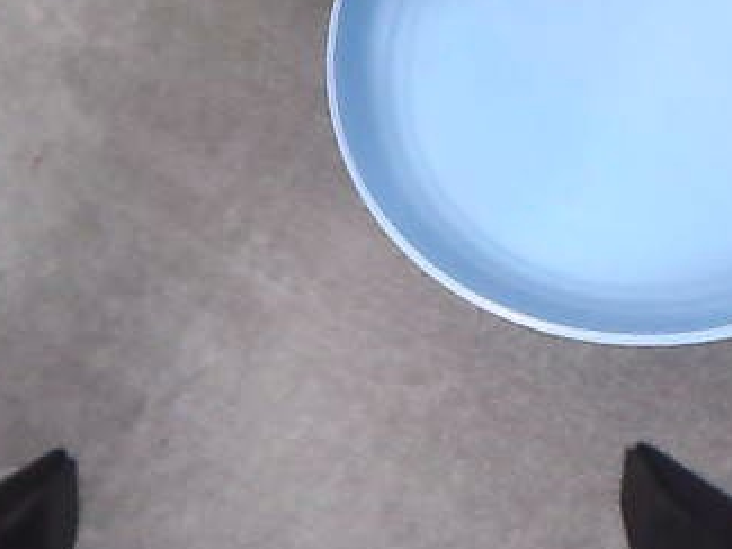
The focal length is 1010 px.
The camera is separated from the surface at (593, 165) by 32.2 centimeters.
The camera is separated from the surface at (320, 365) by 33.8 centimeters.
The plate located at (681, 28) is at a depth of 32.3 centimeters.
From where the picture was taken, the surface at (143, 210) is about 37.4 centimeters away.
